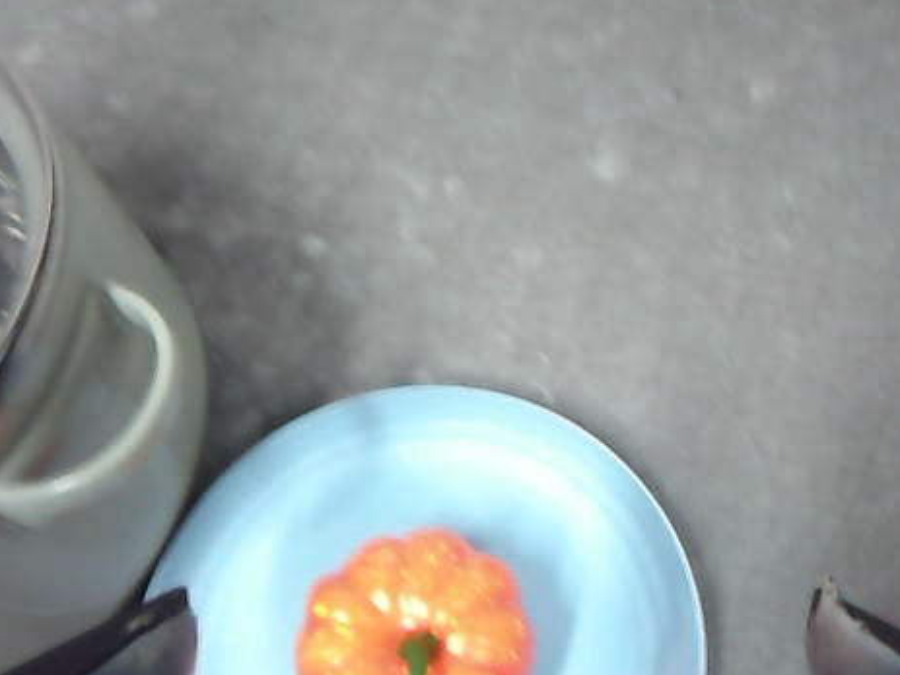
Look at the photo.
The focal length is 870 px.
Question: If we keep only the pixel columns to the right of the orange-red pumpkin seen at <415, 646>'s center, is the sage-green steamer seen at <72, 463>'s center kept? Answer in JSON.
Answer: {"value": "no"}

Question: If this photo were flipped upside down, would the sage-green steamer seen at <72, 463> appear below the orange-red pumpkin seen at <415, 646>? Answer in JSON.
Answer: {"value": "yes"}

Question: Taking x as the pixel column, increasing rightward, which object would argmin over x return: the orange-red pumpkin seen at <415, 646> or the sage-green steamer seen at <72, 463>? Answer in JSON.
Answer: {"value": "the sage-green steamer"}

Question: Starting from the centre of the picture, which direction leads toward the blue plate seen at <619, 543>, right or left? Answer in JSON.
Answer: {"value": "right"}

Question: If you swept your eyes up from the bottom edge of the picture, which of the orange-red pumpkin seen at <415, 646> or the sage-green steamer seen at <72, 463> would you come to first? Answer in JSON.
Answer: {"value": "the orange-red pumpkin"}

